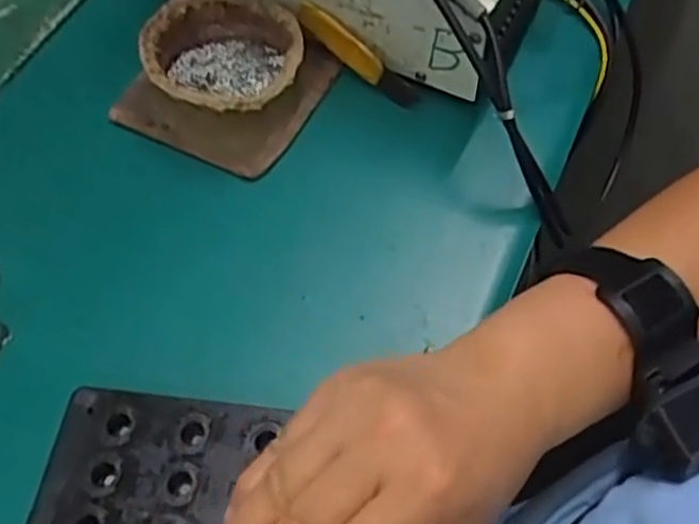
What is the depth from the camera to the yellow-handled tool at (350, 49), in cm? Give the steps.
Edge pixels: (300, 6), (412, 104)
Real size across the view ≈ 8.4 cm
Size in the image = √((412 − 300)² + (104 − 6)²) = 149 px
Focal length ≈ 770 px
Distance from the camera = focal length × real size ÷ size in the image = 770 × 8.4 ÷ 149 = 43.4 cm
